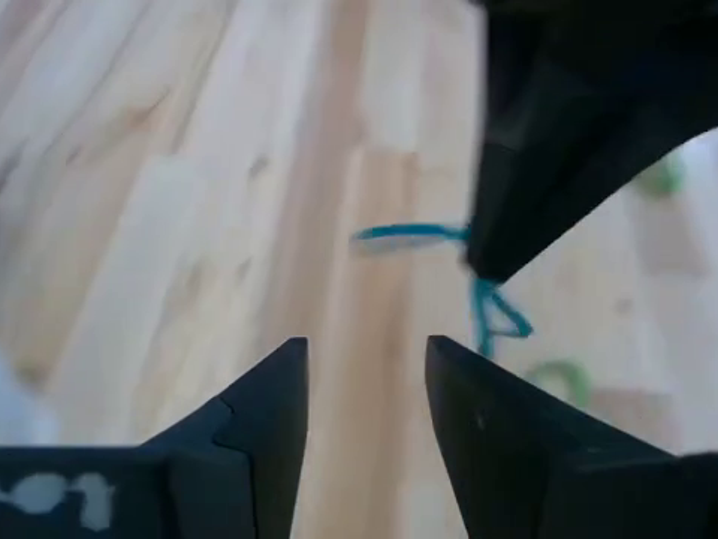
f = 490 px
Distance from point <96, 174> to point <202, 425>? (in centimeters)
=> Approximately 28.1 cm.
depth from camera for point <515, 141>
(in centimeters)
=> It's 12.2 cm away.
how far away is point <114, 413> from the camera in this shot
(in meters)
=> It's 0.221 m away.
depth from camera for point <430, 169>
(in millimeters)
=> Depth: 320 mm.
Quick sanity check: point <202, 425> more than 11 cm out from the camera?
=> No.
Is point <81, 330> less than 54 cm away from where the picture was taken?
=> Yes.
